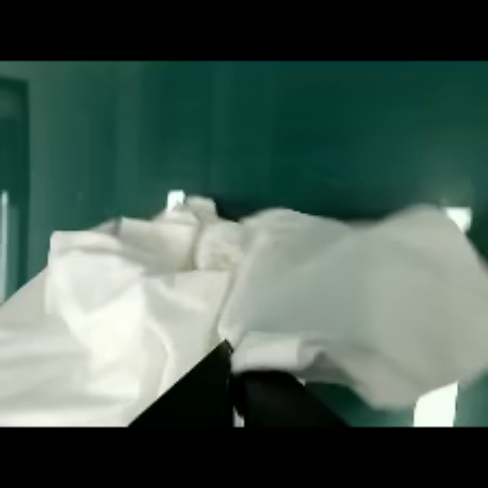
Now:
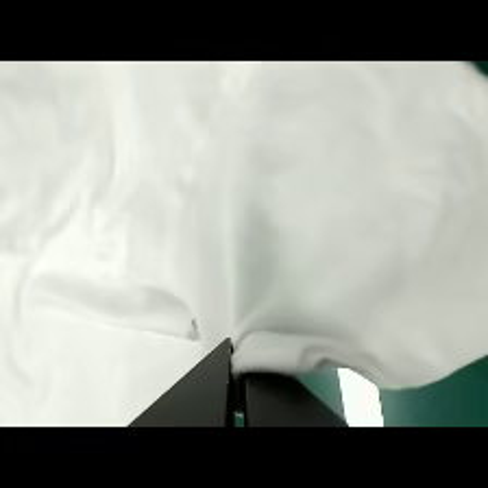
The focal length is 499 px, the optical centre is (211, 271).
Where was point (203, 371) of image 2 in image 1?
on the gripper
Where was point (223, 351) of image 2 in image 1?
on the gripper
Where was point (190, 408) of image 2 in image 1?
on the gripper
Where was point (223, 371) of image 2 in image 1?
on the gripper
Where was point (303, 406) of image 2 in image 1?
on the gripper
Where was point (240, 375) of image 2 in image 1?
on the gripper
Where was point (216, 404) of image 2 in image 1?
on the gripper
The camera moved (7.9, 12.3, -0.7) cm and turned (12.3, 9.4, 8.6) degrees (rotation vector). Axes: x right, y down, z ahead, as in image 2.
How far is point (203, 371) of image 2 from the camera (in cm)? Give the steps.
Same point in image 1: it moves with the camera, so can't triangulate
Depth by eye ≈ 13.6 cm
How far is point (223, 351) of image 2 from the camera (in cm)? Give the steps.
Same point in image 1: it moves with the camera, so can't triangulate
Depth by eye ≈ 15.2 cm
